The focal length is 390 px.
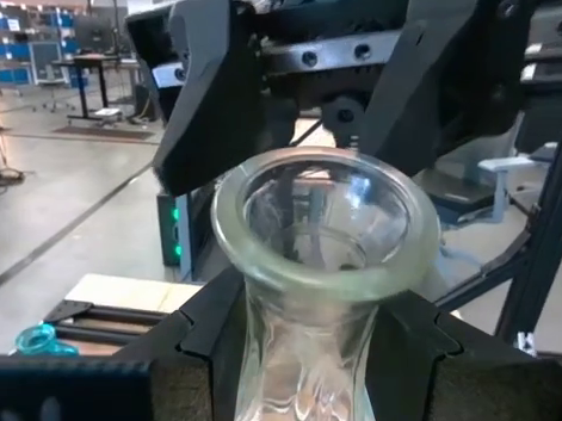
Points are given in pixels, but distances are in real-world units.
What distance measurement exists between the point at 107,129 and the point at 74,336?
5481mm

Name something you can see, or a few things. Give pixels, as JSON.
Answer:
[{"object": "upright clear vase", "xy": [315, 252]}]

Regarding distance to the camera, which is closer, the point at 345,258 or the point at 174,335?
the point at 174,335

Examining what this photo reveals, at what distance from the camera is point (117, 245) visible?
2660 millimetres

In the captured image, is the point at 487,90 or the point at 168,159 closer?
the point at 168,159

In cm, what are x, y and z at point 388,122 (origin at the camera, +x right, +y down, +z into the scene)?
(2.4, -1.9, 8.6)

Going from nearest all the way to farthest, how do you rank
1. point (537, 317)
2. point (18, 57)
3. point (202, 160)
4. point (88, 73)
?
point (202, 160) < point (537, 317) < point (18, 57) < point (88, 73)

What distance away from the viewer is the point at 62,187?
355.5 centimetres

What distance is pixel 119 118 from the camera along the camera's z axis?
18.723 feet

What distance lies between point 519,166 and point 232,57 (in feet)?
7.29

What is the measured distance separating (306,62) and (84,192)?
12.420ft

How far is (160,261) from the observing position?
8.120 ft

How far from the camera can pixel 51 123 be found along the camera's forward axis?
5566 mm

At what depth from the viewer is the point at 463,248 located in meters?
2.61

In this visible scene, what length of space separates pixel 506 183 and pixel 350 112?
7.169ft

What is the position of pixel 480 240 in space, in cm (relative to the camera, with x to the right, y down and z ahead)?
(139.8, 21.0, 275.3)

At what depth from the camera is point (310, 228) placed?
0.333 ft

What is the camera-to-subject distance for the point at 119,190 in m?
3.57
